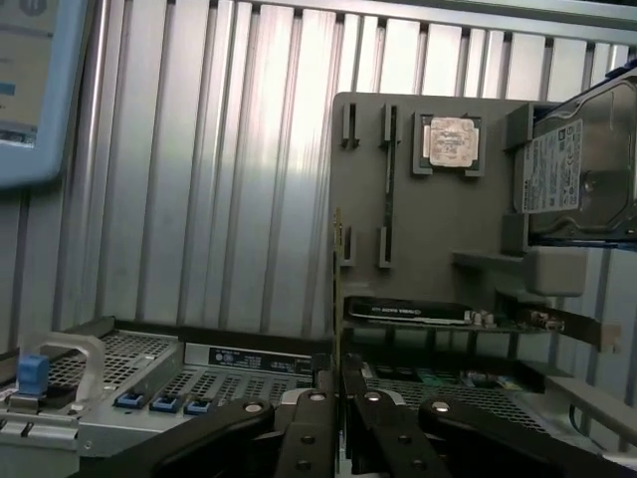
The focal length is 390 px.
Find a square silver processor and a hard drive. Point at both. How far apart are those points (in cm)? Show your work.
Square silver processor: pixel (450, 139), depth ≈ 34.4 cm
Hard drive: pixel (575, 188), depth ≈ 26.6 cm
Gap in the image plane ≈ 8.1 cm
Depth gap = 34.4 - 26.6 = 7.8 cm
Straight-line distance = √(gap in the image plane² + depth gap²) = √(8.1² + 7.8²) = 11.2 cm
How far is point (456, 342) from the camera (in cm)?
36.9
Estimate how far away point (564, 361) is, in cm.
37.0
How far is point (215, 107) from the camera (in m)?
0.36
